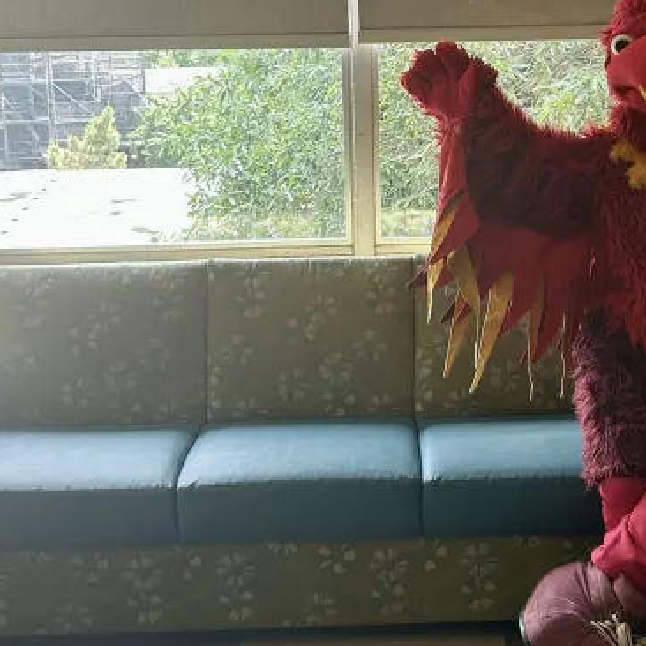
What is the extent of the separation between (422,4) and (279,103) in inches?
20.1

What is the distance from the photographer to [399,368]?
3.23m

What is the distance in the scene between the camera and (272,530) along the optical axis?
280 cm

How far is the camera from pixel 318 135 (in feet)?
11.5

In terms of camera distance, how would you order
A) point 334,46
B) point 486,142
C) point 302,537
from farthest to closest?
point 334,46 → point 302,537 → point 486,142

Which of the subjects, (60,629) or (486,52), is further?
(486,52)

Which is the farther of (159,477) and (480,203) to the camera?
(159,477)

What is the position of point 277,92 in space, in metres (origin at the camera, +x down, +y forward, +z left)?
(-0.67, 3.49, 0.13)

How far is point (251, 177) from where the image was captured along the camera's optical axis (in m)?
3.55

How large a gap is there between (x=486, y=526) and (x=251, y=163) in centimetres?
134

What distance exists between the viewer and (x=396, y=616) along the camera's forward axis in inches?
113

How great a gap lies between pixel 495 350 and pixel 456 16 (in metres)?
0.94

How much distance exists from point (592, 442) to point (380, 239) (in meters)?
1.17

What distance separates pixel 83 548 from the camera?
286 centimetres

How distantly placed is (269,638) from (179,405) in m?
0.67

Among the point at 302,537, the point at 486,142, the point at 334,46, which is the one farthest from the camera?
the point at 334,46

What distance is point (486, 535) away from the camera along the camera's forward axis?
2.81 metres

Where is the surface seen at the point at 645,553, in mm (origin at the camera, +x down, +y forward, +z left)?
(471, 2429, -659)

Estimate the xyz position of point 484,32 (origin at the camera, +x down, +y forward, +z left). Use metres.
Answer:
(-0.81, 3.31, -0.45)

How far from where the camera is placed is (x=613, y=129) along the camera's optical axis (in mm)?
2515

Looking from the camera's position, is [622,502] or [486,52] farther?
[486,52]

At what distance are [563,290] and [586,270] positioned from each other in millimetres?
66

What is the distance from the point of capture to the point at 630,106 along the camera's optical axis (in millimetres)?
2413
